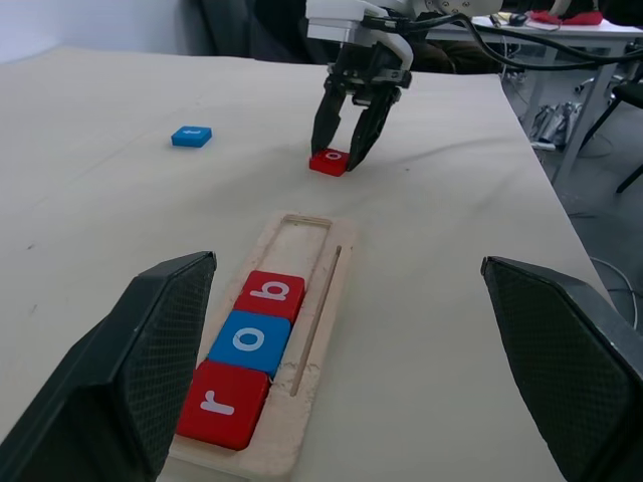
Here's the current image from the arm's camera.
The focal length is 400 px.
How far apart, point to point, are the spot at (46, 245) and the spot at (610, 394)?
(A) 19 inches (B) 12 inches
(B)
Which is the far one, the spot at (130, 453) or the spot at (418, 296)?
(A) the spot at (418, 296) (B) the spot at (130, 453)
(A)
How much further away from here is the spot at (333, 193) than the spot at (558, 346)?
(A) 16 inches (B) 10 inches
(B)
